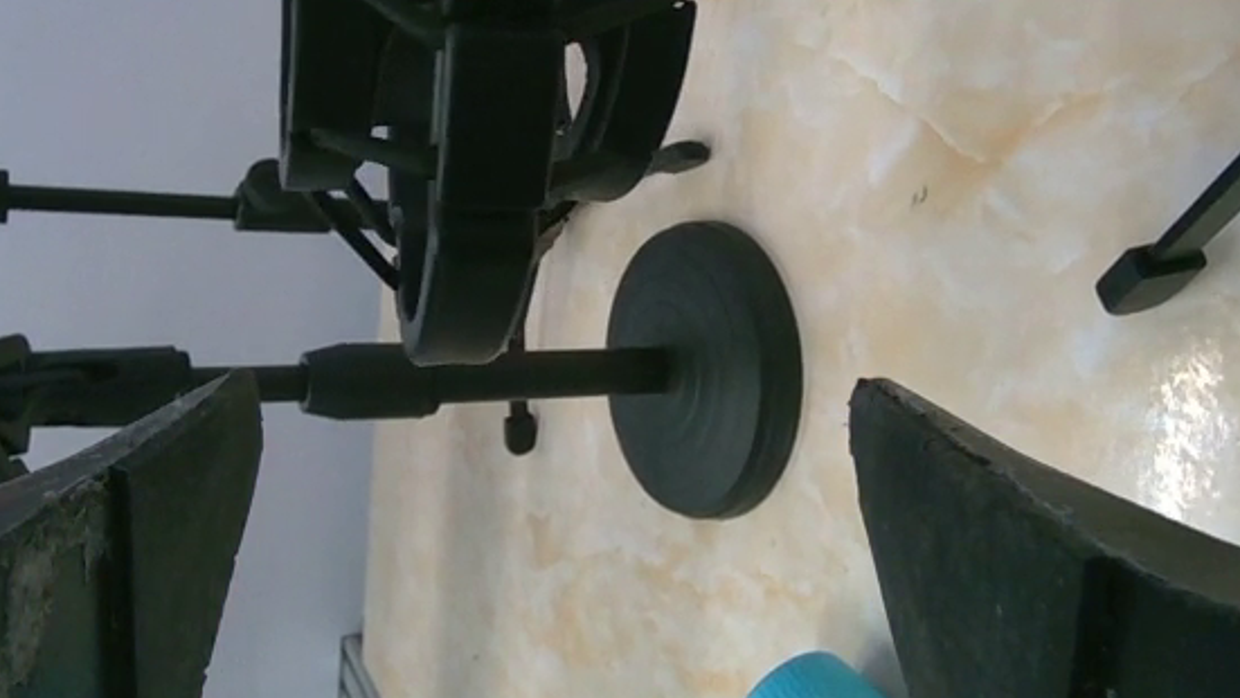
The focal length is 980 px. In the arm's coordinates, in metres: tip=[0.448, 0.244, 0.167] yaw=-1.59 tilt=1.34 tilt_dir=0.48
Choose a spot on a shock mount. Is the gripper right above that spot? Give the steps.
Shock mount: at (471, 10)
Where the gripper would land: (1156, 403)
Offset right in the picture ≈ 0.063 m, after correcting for the viewing angle (in raw pixels, the point is left of the landing spot)
Offset up in the picture ≈ 0.030 m
Picture right, in the arm's axes = (cos(yaw), sin(yaw)) = (cos(-1.59), sin(-1.59)) = (-0.019, -1.000)
Picture up, in the arm's axes = (-sin(yaw), cos(yaw)) = (1.000, -0.019)
Move = offset right × picture right + offset up × picture up = 0.063 × (-0.019, -1.000) + 0.030 × (1.000, -0.019) = (0.029, -0.064) m
Goal = tip + move = (0.448, 0.244) + (0.029, -0.064) = (0.477, 0.180) m
Distance to move = √(0.029² + (-0.064)²) = 0.070 m
Lined up (within 0.02 m)? 0.070 ≥ 0.02, so no
